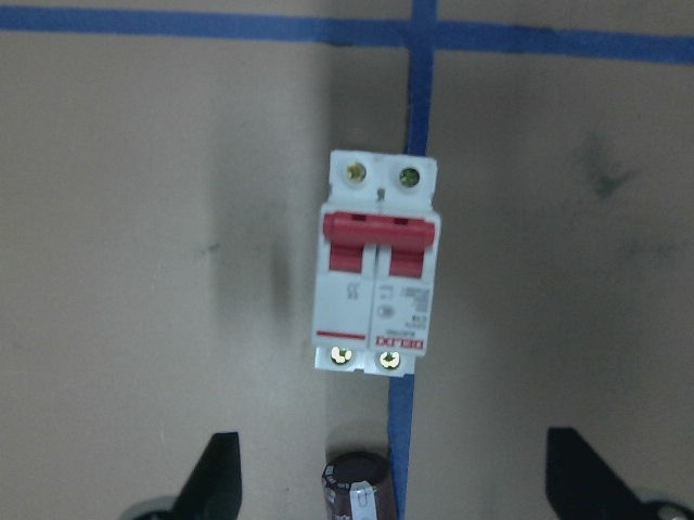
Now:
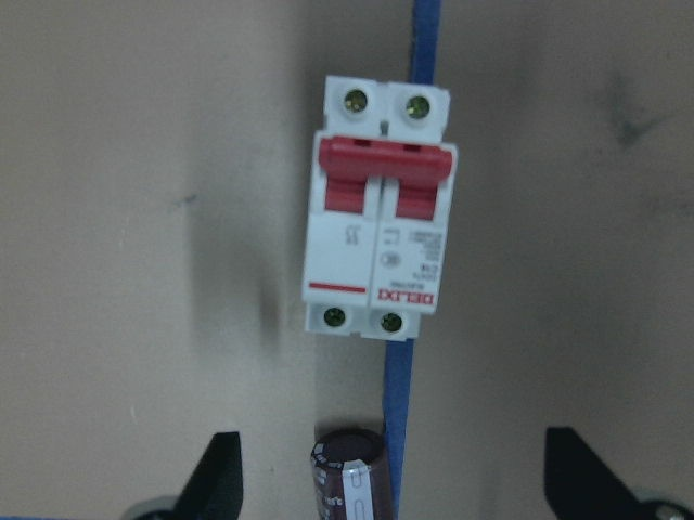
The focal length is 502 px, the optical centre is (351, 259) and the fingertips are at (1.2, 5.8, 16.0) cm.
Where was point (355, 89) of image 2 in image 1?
[355, 162]
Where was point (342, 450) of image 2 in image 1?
[350, 471]
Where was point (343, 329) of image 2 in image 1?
[347, 367]
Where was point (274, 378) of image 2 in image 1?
[289, 406]
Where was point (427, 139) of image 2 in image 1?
[418, 204]
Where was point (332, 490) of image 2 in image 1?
[341, 508]
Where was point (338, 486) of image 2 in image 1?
[346, 505]
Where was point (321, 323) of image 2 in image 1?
[329, 361]
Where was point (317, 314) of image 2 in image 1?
[324, 355]
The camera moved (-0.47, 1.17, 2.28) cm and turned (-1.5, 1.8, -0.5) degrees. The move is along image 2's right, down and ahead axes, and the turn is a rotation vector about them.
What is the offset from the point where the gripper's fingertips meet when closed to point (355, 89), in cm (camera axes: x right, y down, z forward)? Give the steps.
Same point in image 1: (355, 162)
Lens distortion: small
Without the rotation = (355, 162) rotated by (1.5, -1.8, 0.5) degrees = (340, 148)
Shift in y = 148 - 89 = 59 px
Pixels from centre = 148 - 259 = -111 px
Depth = (focal length × move down - pixels from centre × move ahead) / shift = (502 × 1.17 - (-111) × 2.28) / 59 = (587.34 - (-253.08)) / 59 = 840.42 / 59 = 14.2 cm
Right of the camera = (x - centre x) × depth / focal length = (355 - 351) × 14.2 / 502 = 0.1 cm
Down from the camera = (y - centre y) × depth / focal length = (89 - 259) × 14.2 / 502 = -4.8 cm
Offset = (right, down, depth) - fingertips = (0.1, -4.8, 14.2) - (1.2, 5.8, 16.0) = (-1.1, -10.6, -1.8) cm
Between the fingers? no
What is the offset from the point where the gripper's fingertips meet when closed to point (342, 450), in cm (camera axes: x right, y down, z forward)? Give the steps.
Same point in image 1: (350, 471)
Lens distortion: small
Without the rotation = (350, 471) rotated by (1.5, -1.8, 0.5) degrees = (333, 456)
Shift in x = 333 - 342 = -9 px, too small to triangulate
Depth ≈ 19.6 cm
Right of the camera = (x - centre x) × depth / focal length = (342 - 351) × 19.6 / 502 = -0.4 cm
Down from the camera = (y - centre y) × depth / focal length = (450 - 259) × 19.6 / 502 = 7.5 cm
Offset = (right, down, depth) - fingertips = (-0.4, 7.5, 19.6) - (1.2, 5.8, 16.0) = (-1.6, 1.7, 3.6) cm
Between the fingers? no
